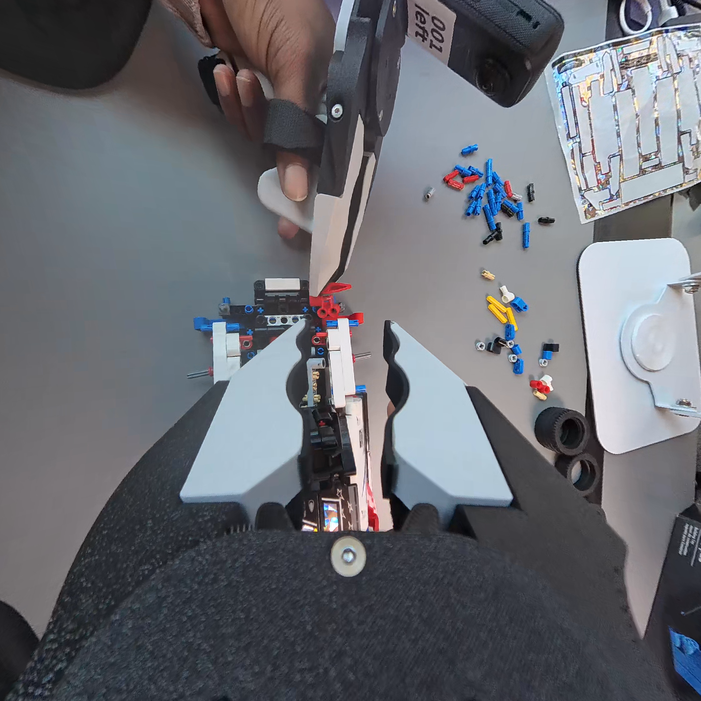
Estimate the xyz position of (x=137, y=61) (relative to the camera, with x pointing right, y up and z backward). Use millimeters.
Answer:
(-151, 204, -208)

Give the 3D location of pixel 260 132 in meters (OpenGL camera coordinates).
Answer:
(-0.058, 0.141, -0.190)

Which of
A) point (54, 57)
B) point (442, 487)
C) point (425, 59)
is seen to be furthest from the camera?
point (425, 59)

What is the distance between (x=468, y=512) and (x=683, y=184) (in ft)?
1.616

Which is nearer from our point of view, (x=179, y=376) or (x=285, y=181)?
(x=285, y=181)

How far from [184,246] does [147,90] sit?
11.1 cm

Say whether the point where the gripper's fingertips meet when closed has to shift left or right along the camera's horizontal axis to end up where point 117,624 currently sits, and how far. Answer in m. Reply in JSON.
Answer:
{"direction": "left", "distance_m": 0.033}

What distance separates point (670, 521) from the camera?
13.40 inches

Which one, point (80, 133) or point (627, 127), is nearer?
point (80, 133)

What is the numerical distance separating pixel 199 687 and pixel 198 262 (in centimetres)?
23.0

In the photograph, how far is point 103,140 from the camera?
20.3 centimetres

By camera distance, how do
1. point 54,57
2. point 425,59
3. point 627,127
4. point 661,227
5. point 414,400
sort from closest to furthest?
point 414,400, point 54,57, point 425,59, point 627,127, point 661,227

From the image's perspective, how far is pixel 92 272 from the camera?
20.1cm

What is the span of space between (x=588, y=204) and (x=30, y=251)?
1.584 feet

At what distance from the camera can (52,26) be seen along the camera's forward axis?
184 millimetres

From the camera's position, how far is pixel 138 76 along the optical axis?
8.20 inches

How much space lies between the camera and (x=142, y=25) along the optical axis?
0.206 m

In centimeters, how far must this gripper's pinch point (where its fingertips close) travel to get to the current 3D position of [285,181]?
9.0

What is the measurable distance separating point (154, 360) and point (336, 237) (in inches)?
6.11

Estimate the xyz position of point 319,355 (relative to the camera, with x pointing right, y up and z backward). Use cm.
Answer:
(-2.2, -0.3, -20.9)

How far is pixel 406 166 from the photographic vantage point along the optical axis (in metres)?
0.260

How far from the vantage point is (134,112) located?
0.208m

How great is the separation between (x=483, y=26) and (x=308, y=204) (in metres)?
0.119

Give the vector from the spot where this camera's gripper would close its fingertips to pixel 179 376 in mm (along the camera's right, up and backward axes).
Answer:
(-124, -33, -62)

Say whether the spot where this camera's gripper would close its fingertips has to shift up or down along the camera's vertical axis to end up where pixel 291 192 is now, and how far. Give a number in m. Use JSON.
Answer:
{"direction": "up", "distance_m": 0.076}

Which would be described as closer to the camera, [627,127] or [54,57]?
[54,57]

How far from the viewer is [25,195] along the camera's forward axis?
19.2cm
